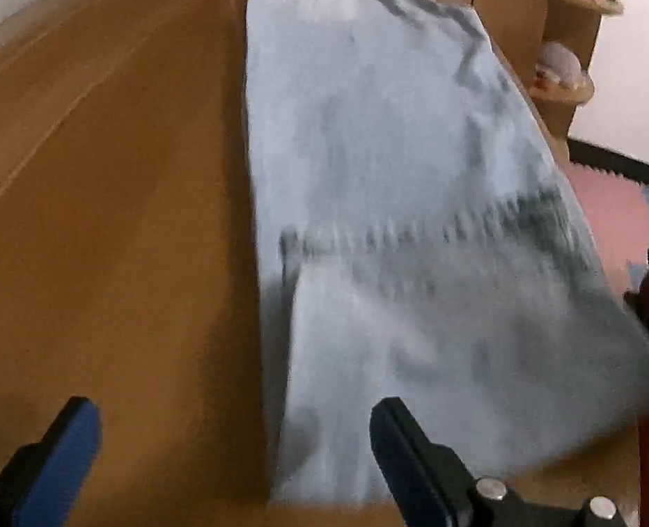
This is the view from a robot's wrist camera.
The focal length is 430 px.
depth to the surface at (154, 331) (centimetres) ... 18.8
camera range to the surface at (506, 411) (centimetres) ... 15.4
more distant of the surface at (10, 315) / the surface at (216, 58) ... surface at (216, 58)
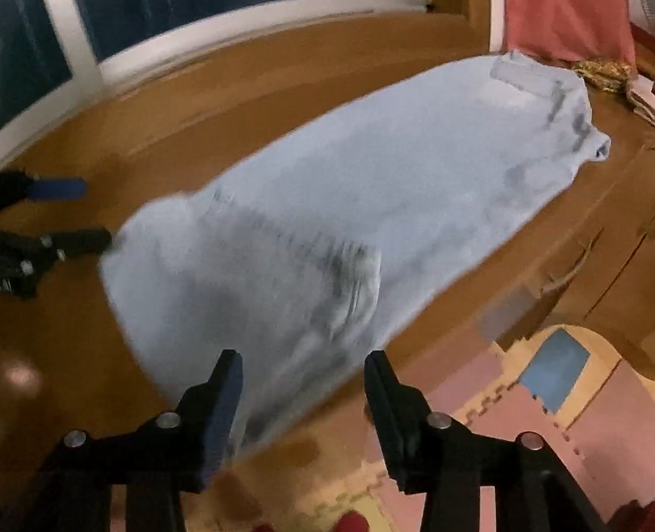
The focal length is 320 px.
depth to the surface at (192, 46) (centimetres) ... 39.0
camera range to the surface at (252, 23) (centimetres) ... 41.9
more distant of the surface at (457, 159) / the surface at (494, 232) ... surface at (457, 159)
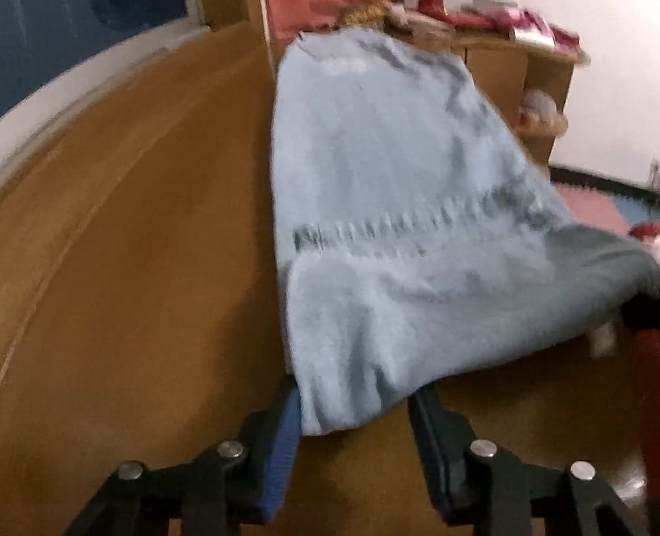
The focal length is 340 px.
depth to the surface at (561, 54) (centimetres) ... 75.5
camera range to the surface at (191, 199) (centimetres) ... 26.7
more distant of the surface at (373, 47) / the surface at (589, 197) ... surface at (589, 197)
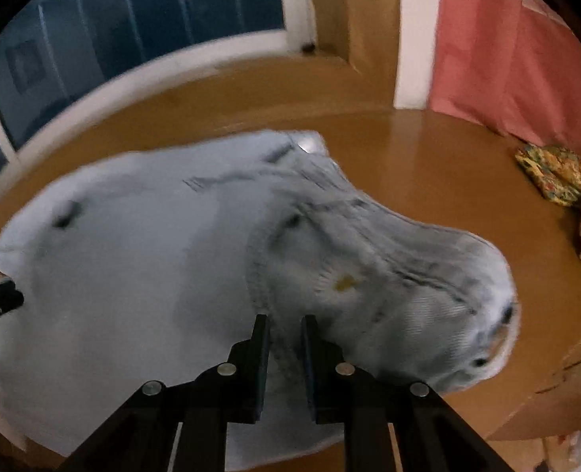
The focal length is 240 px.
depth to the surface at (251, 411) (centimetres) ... 6.3
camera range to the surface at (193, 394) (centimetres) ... 6.2
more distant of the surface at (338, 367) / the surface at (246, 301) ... surface at (246, 301)
